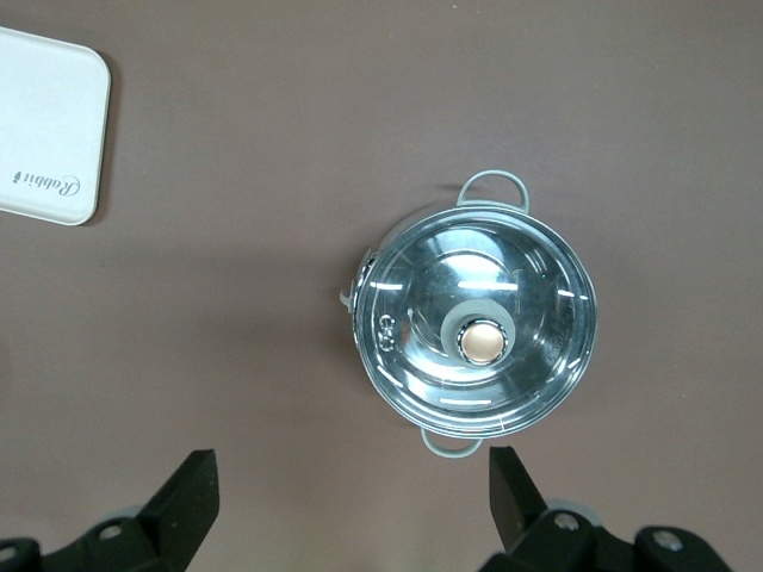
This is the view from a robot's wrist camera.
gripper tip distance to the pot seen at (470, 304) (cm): 28.9
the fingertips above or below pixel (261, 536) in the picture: above
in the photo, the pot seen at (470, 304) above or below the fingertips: above
